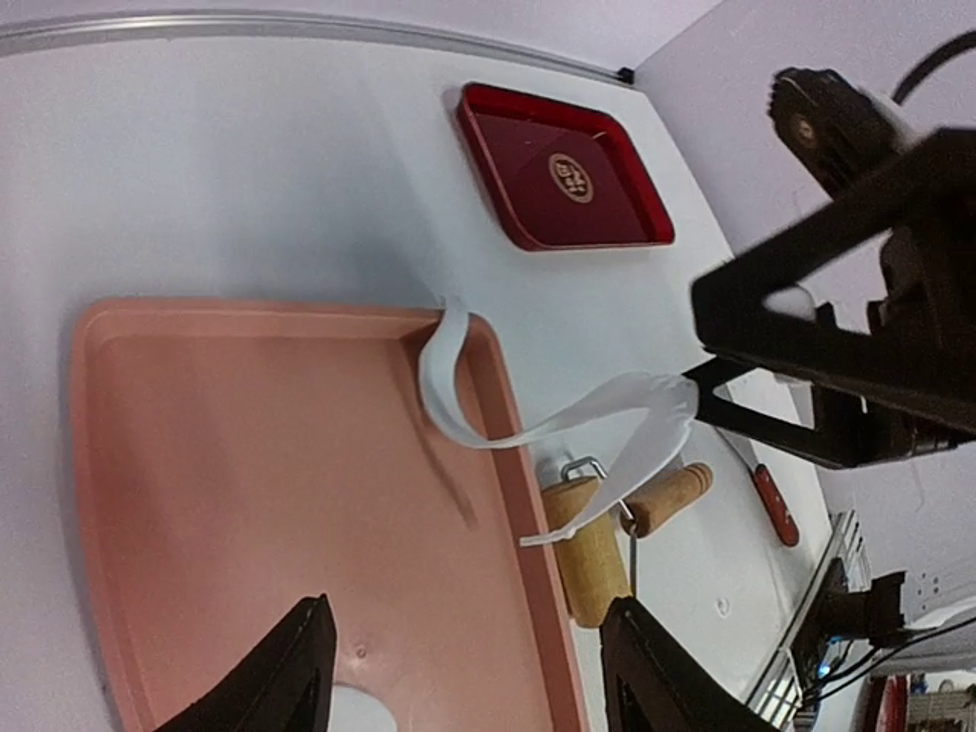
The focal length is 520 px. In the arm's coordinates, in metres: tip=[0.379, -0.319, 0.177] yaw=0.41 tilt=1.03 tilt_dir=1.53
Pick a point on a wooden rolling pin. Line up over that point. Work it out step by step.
Wooden rolling pin: pixel (590, 565)
Spot straight below the gripper: (277, 588)
Error right in the image ≈ 0.180 m
Error up in the image ≈ 0.017 m
Image right, in the arm's axes = (cos(yaw), sin(yaw)) = (cos(0.41), sin(0.41)) = (0.917, 0.399)
Image up, in the arm's axes = (-sin(yaw), cos(yaw)) = (-0.399, 0.917)
Move = error right * image right + error up * image up = 0.180 * (0.917, 0.399) + 0.017 * (-0.399, 0.917) = (0.158, 0.087) m
New position = tip + move = (0.379, -0.319) + (0.158, 0.087) = (0.537, -0.232) m
Distance to move = sqrt(0.158^2 + 0.087^2) = 0.180 m
Lined up before moving (within 0.02 m)? 0.180 >= 0.02, so no
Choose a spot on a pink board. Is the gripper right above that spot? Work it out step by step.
Pink board: pixel (263, 464)
Spot straight below the gripper: (277, 588)
Error right in the image ≈ -0.012 m
Error up in the image ≈ 0.057 m
Image right, in the arm's axes = (cos(yaw), sin(yaw)) = (cos(0.41), sin(0.41)) = (0.917, 0.399)
Image up, in the arm's axes = (-sin(yaw), cos(yaw)) = (-0.399, 0.917)
Move = error right * image right + error up * image up = -0.012 * (0.917, 0.399) + 0.057 * (-0.399, 0.917) = (-0.034, 0.047) m
New position = tip + move = (0.379, -0.319) + (-0.034, 0.047) = (0.345, -0.272) m
Distance to move = sqrt((-0.034)^2 + 0.047^2) = 0.058 m
Lined up (within 0.02 m)? 0.058 >= 0.02, so no
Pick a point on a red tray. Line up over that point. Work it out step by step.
Red tray: pixel (568, 182)
Spot straight below the gripper: (277, 588)
Error right in the image ≈ 0.211 m
Error up in the image ≈ 0.351 m
Image right, in the arm's axes = (cos(yaw), sin(yaw)) = (cos(0.41), sin(0.41)) = (0.917, 0.399)
Image up, in the arm's axes = (-sin(yaw), cos(yaw)) = (-0.399, 0.917)
Move = error right * image right + error up * image up = 0.211 * (0.917, 0.399) + 0.351 * (-0.399, 0.917) = (0.053, 0.406) m
New position = tip + move = (0.379, -0.319) + (0.053, 0.406) = (0.432, 0.087) m
Distance to move = sqrt(0.053^2 + 0.406^2) = 0.409 m
Lined up before moving (within 0.02 m)? 0.409 >= 0.02, so no
